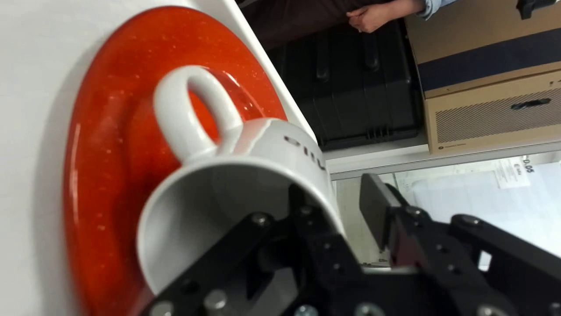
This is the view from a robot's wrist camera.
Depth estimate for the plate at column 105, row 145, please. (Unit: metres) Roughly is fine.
The plate at column 105, row 145 sits 0.13m from the camera.

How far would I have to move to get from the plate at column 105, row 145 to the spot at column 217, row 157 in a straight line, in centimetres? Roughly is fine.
The plate at column 105, row 145 and the spot at column 217, row 157 are 5cm apart.

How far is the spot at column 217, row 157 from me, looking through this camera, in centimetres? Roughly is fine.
The estimated depth of the spot at column 217, row 157 from the camera is 12cm.

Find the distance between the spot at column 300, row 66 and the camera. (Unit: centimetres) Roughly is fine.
The spot at column 300, row 66 has a depth from the camera of 145cm.

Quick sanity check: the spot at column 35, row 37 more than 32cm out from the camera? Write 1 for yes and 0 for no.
0

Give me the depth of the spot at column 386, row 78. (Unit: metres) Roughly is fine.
Along the camera's viewing axis, the spot at column 386, row 78 is 1.27m out.

